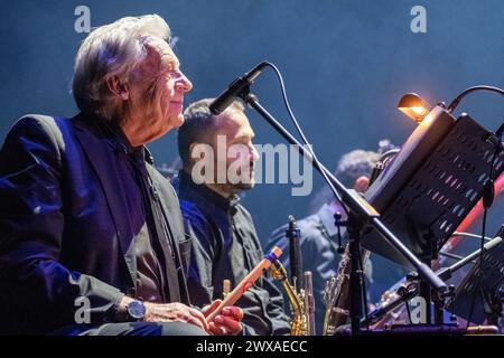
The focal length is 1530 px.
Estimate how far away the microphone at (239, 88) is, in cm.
552.7
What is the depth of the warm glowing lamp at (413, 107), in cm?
562.5
